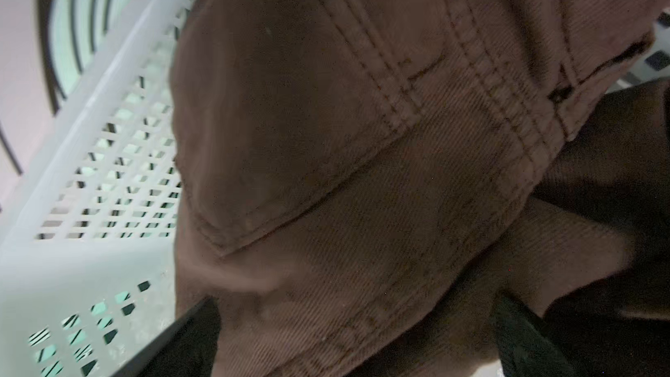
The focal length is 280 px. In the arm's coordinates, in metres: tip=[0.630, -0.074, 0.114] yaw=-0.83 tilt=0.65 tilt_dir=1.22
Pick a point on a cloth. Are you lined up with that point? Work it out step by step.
Cloth: pixel (400, 52)
Spot straight below the gripper: (351, 310)
Error right in the picture: about 0.020 m
Error up in the picture: about 0.079 m
Picture right, in the arm's axes = (cos(yaw), sin(yaw)) = (cos(-0.83), sin(-0.83)) = (0.675, -0.738)
Picture up, in the arm's axes = (-sin(yaw), cos(yaw)) = (0.738, 0.675)
Move = error right * picture right + error up * picture up = 0.020 * (0.675, -0.738) + 0.079 * (0.738, 0.675) = (0.072, 0.039) m
New position = tip + move = (0.630, -0.074) + (0.072, 0.039) = (0.702, -0.035) m
Length of the move = sqrt(0.072^2 + 0.039^2) = 0.082 m
Lined up (within 0.02 m)? 0.082 >= 0.02, so no
